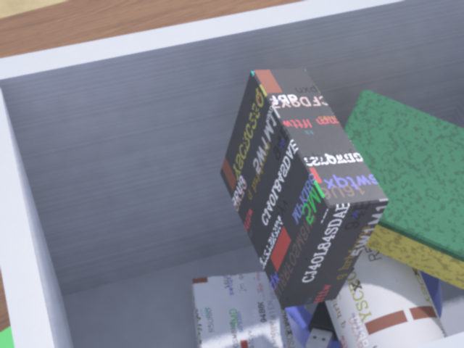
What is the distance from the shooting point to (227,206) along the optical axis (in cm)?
48.6

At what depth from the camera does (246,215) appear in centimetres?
36.5

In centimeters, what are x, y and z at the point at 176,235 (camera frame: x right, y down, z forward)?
(-3.7, 4.1, 49.4)

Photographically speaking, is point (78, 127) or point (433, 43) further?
point (433, 43)

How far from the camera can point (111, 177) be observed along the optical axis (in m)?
0.420

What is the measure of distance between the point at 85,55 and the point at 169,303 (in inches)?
8.71

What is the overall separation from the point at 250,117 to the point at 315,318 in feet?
0.444

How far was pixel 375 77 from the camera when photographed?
1.399 feet

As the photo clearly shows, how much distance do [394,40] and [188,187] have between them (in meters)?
0.151

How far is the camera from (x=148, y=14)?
0.690 m

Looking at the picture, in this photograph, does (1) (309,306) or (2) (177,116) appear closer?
(2) (177,116)

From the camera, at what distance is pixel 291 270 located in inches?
12.81

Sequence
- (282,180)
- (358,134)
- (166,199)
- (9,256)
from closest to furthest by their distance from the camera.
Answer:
(9,256), (282,180), (358,134), (166,199)

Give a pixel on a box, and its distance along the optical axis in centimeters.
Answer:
[299,187], 31.1 centimeters

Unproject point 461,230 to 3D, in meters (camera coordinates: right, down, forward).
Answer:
(0.110, 0.027, 0.350)

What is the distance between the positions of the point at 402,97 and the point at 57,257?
23.8cm

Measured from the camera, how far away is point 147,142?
1.329 feet

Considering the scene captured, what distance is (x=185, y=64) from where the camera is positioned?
366 mm
